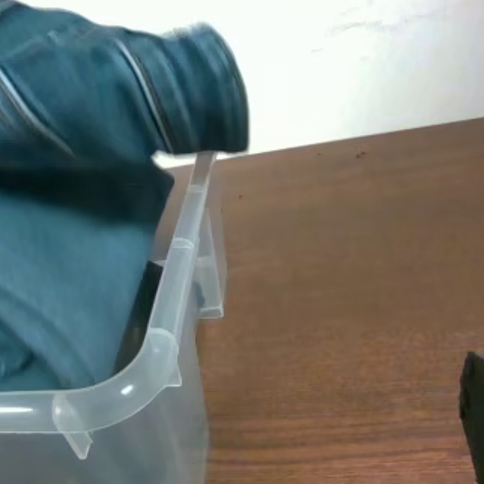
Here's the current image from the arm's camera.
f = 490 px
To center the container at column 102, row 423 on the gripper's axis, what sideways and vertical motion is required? It's 2.6 centimetres left and 5.0 centimetres down in the gripper's frame.
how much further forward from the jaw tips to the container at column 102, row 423 About 3.7 centimetres, forward only.
